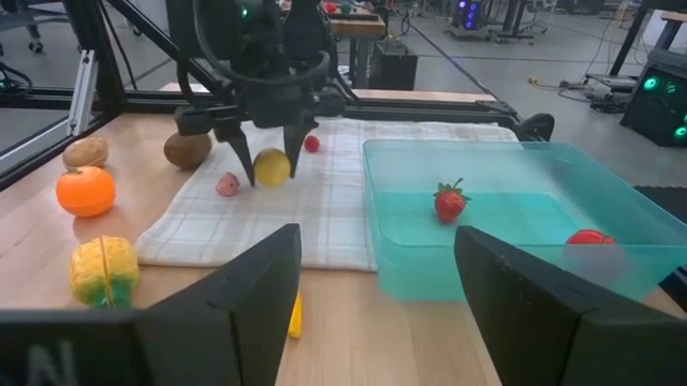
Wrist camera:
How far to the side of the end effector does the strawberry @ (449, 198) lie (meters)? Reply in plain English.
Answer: Laterally, the strawberry @ (449, 198) lies away from the gripper tips by 0.105m right.
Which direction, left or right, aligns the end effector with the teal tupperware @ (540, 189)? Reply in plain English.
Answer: To line up with the teal tupperware @ (540, 189), the gripper must shift right.
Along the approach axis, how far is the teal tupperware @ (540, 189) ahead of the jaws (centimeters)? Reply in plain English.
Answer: Along where the gripper points, the separation between its tips and the teal tupperware @ (540, 189) is 32.1cm.
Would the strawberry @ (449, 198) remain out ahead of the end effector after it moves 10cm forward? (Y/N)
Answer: Y
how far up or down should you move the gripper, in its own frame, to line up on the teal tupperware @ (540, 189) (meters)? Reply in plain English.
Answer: The gripper's vertical error to the teal tupperware @ (540, 189), expressed in its own frame, is 0.098m down.
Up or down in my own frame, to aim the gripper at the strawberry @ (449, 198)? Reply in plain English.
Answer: In gripper coordinates, pointing straight at the strawberry @ (449, 198) requires the gripper to move down.
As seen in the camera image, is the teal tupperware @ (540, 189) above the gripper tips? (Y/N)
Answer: Y.
